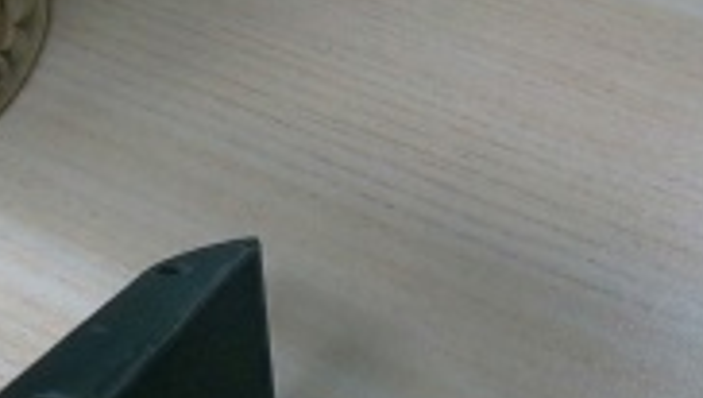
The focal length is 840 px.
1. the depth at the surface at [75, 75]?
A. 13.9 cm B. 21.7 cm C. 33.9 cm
A
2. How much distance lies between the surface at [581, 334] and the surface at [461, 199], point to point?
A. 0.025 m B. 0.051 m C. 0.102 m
A
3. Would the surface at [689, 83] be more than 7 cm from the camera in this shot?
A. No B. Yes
B
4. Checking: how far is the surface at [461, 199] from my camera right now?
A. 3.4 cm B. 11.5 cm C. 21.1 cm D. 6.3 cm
B
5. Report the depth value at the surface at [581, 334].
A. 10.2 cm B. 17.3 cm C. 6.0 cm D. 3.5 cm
A
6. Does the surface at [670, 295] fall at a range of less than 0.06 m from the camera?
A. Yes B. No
B
